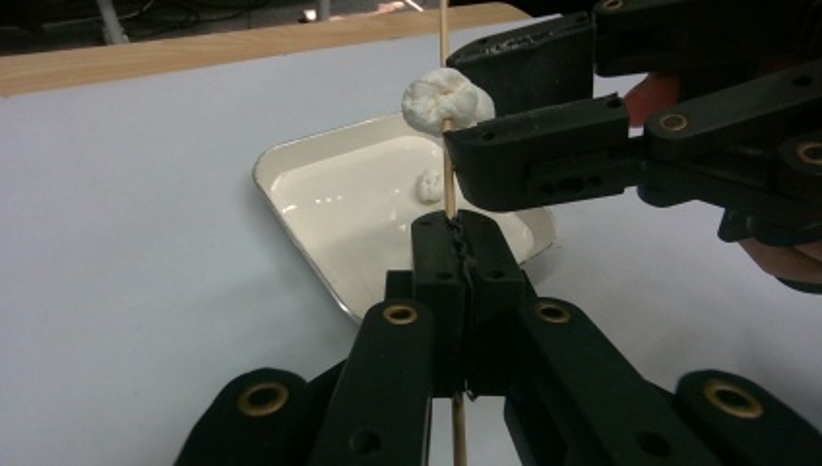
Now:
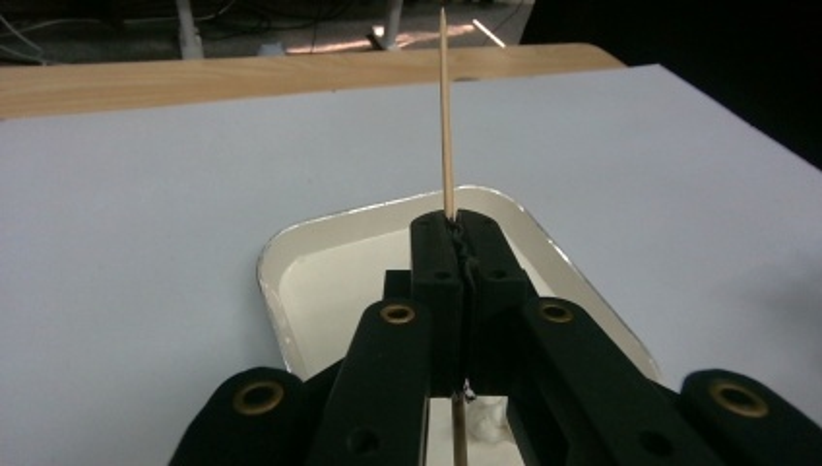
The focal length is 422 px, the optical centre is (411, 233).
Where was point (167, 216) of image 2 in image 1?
[169, 156]
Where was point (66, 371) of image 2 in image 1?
[123, 260]
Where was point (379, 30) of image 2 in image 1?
[310, 13]
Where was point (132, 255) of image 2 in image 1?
[149, 184]
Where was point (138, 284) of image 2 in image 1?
[160, 203]
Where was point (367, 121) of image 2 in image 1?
[317, 75]
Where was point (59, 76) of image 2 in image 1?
[33, 62]
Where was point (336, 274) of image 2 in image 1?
[312, 183]
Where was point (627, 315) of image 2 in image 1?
hidden
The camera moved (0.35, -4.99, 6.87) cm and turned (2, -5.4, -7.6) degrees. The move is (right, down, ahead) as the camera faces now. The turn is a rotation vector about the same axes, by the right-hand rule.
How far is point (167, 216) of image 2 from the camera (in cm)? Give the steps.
Match in image 1: (169, 156)
Lens distortion: small
Without the rotation = (169, 156) rotated by (-2, 5.4, 7.6) degrees = (231, 147)
Parallax in y = 147 − 216 = -69 px
Pixels from centre = 147 − 233 = -86 px
Depth = (focal length × move down − pixels from centre × move ahead) / parallax = (422 × (-4.99) − (-86) × 6.87) / (-69) = (-2105.78 − (-590.82)) / (-69) = -1514.96 / (-69) = 22.0 cm
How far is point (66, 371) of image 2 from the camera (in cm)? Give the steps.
Match in image 1: (123, 260)
Lens distortion: small
Without the rotation = (123, 260) rotated by (-2, 5.4, 7.6) degrees = (176, 239)
Parallax in y = 239 − 371 = -132 px
Pixels from centre = 239 − 233 = 6 px
Depth = (focal length × move down − pixels from centre × move ahead) / parallax = (422 × (-4.99) − 6 × 6.87) / (-132) = (-2105.78 − 41.22) / (-132) = -2147 / (-132) = 16.3 cm
